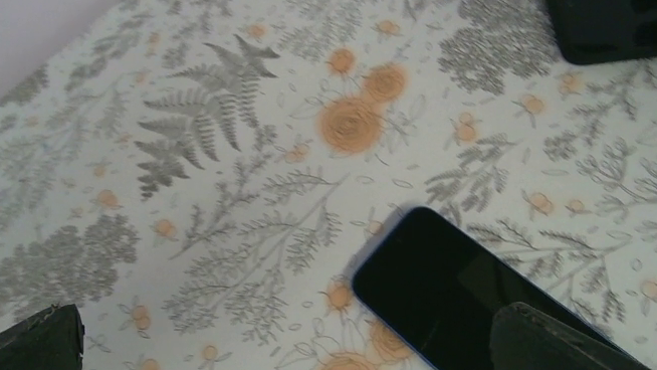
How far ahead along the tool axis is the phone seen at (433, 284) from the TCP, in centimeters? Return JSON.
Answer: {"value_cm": 12.9}
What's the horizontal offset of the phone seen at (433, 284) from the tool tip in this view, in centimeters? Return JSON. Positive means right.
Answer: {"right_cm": 8.7}
